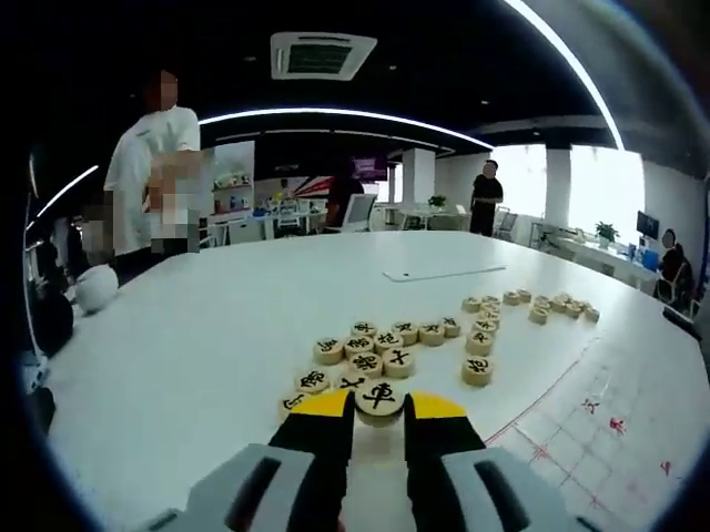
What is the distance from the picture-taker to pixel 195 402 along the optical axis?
124mm

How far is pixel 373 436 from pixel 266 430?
0.068 metres

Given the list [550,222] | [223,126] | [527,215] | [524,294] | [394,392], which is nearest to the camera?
[394,392]

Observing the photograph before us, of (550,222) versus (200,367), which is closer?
(200,367)

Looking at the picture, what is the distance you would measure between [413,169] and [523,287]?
641.0cm

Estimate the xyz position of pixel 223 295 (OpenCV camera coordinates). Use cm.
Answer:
(-23.5, 1.6, 32.0)

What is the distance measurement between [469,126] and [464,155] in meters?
1.611

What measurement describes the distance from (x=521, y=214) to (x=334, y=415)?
5.387 m

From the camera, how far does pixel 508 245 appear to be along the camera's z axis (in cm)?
79.9

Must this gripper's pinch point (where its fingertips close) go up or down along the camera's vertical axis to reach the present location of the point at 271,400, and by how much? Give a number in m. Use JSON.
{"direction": "down", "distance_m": 0.033}

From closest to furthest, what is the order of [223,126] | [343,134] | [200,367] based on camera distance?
1. [200,367]
2. [223,126]
3. [343,134]

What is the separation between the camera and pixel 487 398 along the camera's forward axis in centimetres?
14.5

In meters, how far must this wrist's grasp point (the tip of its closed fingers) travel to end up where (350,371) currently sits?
0.047

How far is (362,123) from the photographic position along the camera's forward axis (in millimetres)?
4192

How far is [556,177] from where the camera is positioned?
321.4 cm

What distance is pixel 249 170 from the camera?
3.136 m

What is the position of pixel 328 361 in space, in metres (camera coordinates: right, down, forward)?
(-0.035, 0.065, 0.188)

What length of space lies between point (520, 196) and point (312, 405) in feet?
18.265

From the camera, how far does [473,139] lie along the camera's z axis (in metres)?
4.075

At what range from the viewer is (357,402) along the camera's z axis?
10.2 centimetres

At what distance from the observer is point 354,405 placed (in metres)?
0.103

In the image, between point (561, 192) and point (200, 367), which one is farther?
point (561, 192)

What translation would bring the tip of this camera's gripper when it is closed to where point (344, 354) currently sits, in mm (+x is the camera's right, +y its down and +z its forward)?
(-21, 11, 76)

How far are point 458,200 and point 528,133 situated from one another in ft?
9.242

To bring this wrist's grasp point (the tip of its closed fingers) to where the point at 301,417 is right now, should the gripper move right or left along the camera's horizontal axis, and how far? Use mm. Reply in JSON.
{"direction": "left", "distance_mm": 25}

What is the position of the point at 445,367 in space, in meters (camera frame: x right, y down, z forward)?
(0.063, 0.070, 0.184)

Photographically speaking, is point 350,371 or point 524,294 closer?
point 350,371
